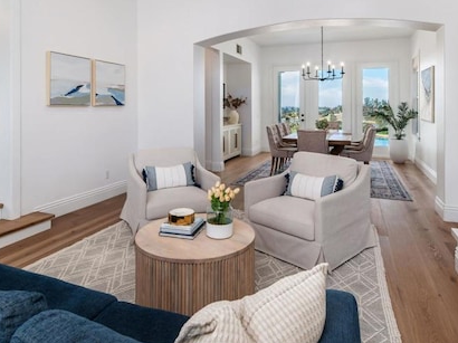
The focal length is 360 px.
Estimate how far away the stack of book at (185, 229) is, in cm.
234.9
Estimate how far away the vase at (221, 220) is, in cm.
232.6
